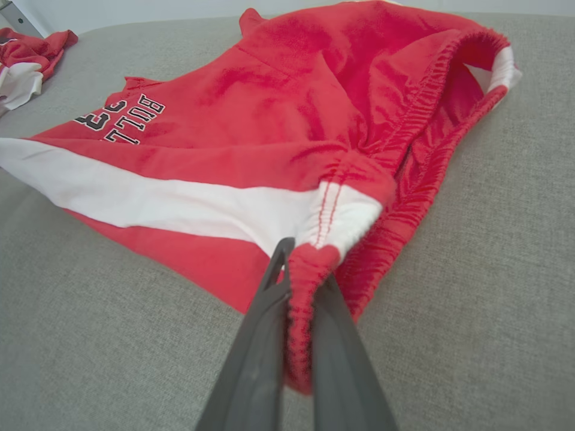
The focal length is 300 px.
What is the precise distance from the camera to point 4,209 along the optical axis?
0.794ft

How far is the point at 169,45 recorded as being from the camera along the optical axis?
0.326m

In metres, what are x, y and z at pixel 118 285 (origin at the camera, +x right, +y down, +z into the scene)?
(-0.095, 0.040, 0.170)

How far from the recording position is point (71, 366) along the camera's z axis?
0.158 m

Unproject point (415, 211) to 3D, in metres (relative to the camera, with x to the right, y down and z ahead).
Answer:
(0.058, -0.002, 0.129)

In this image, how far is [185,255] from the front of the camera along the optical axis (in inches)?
5.64

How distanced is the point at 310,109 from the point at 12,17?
1010 mm

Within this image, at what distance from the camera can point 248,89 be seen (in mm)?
207

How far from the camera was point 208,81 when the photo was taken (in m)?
0.216

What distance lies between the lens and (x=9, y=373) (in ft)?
0.560

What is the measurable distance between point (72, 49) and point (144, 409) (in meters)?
0.507

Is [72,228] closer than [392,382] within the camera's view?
No

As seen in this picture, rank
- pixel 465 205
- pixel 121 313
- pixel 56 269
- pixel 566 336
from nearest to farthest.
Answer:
1. pixel 566 336
2. pixel 465 205
3. pixel 121 313
4. pixel 56 269

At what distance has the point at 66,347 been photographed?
164 mm

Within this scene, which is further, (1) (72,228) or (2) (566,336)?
(1) (72,228)

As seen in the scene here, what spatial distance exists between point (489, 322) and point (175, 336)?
0.141m

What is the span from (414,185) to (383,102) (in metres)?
0.051

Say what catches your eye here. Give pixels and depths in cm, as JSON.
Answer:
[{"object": "gathered elastic waistband", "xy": [427, 78], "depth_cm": 14.7}]
